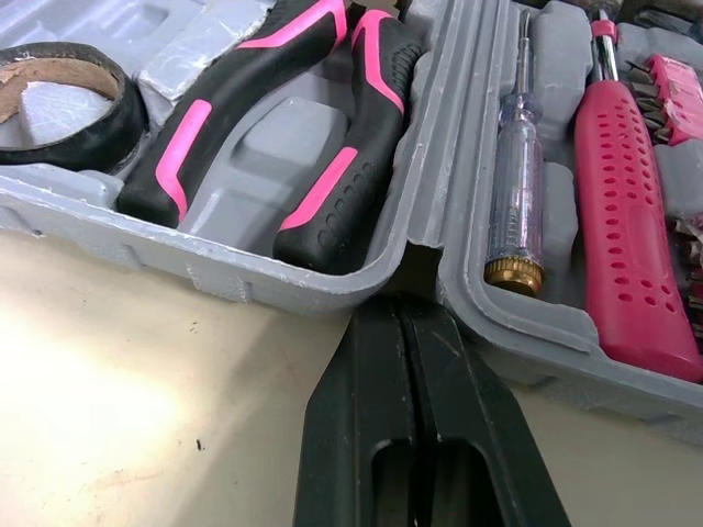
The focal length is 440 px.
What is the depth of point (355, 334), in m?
0.073
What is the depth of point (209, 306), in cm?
10.0
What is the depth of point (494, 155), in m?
0.101
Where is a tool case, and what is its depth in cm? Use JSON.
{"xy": [538, 340], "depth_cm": 7.7}
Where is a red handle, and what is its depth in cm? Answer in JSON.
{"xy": [633, 301], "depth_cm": 8.8}
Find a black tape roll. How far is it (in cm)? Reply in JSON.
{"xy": [103, 143], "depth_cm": 9.8}
